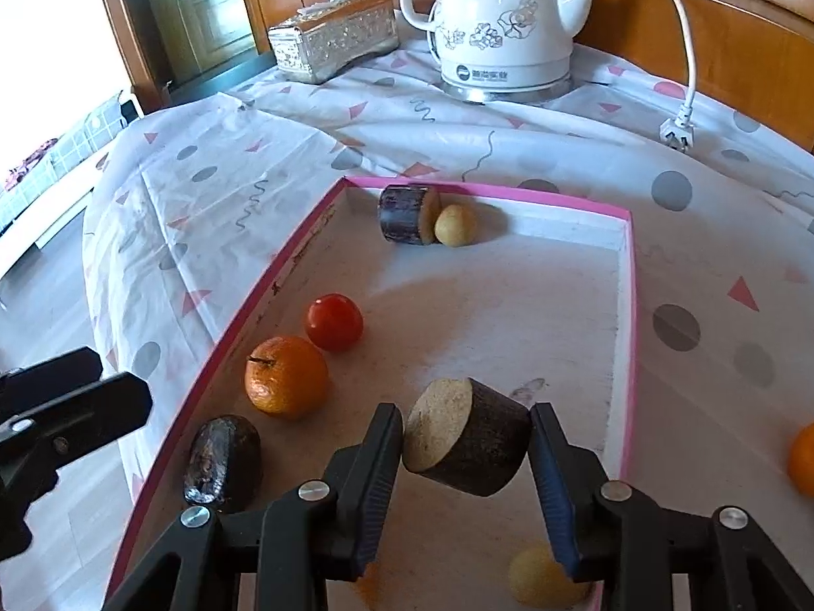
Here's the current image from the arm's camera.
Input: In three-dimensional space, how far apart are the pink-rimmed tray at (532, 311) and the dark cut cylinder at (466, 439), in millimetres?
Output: around 118 millimetres
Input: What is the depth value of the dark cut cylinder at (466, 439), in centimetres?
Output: around 10.1 centimetres
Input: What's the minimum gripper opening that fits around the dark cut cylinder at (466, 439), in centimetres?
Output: around 3.6 centimetres
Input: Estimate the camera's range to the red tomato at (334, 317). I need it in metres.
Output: around 0.189 metres
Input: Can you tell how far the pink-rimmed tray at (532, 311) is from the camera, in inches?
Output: around 8.2 inches
